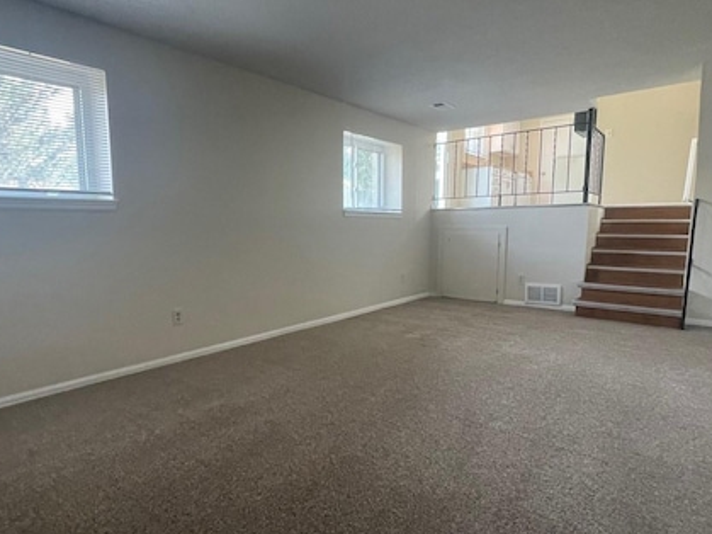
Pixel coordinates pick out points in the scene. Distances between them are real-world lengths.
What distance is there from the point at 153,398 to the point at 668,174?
836 centimetres

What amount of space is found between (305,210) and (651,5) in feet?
10.0

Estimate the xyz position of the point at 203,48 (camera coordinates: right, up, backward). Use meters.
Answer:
(-1.20, 1.68, -3.33)

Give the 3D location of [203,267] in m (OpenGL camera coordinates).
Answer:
(-1.32, -0.02, -3.58)

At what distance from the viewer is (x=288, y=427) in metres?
2.26

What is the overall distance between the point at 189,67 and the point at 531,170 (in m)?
8.03

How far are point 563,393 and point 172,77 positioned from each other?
359 centimetres

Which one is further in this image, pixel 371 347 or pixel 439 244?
pixel 439 244

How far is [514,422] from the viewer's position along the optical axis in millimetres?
2369

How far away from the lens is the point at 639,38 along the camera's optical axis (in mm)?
3511

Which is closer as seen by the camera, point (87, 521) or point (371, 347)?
point (87, 521)

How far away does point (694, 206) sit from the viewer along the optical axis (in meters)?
4.63

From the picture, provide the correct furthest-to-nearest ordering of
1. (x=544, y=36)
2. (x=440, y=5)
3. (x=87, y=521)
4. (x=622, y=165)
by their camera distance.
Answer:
1. (x=622, y=165)
2. (x=544, y=36)
3. (x=440, y=5)
4. (x=87, y=521)

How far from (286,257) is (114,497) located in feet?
9.42

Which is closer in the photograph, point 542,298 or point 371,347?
point 371,347

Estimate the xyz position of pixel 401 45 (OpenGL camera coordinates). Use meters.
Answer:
(0.33, 1.70, -3.43)

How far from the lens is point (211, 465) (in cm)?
189

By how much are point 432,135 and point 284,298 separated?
366 cm

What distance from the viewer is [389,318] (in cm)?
503

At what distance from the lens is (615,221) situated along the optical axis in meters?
6.03

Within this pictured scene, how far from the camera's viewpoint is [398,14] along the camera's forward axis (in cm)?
293

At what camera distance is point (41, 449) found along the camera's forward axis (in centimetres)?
200

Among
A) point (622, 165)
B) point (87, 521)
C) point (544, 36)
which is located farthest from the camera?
point (622, 165)
